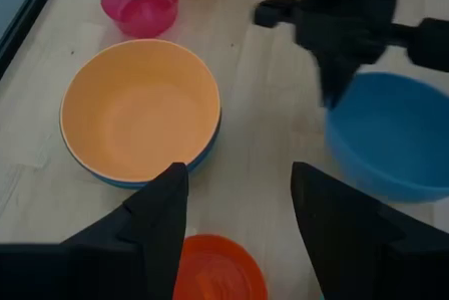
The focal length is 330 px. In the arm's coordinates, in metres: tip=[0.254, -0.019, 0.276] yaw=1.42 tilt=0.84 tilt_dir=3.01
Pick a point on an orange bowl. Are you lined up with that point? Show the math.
Orange bowl: at (141, 103)
Spot straight below the gripper: (230, 260)
Error right in the picture ≈ -0.105 m
Error up in the picture ≈ 0.174 m
Picture right, in the arm's axes = (cos(yaw), sin(yaw)) = (cos(1.42), sin(1.42)) = (0.150, 0.989)
Picture up, in the arm's axes = (-sin(yaw), cos(yaw)) = (-0.989, 0.150)
Move = error right × picture right + error up × picture up = -0.105 × (0.150, 0.989) + 0.174 × (-0.989, 0.150) = (-0.188, -0.078) m
Target = tip + move = (0.254, -0.019) + (-0.188, -0.078) = (0.066, -0.097) m
Distance to move = √((-0.188)² + (-0.078)²) = 0.204 m
Lined up (within 0.02 m)? 0.204 ≥ 0.02, so no
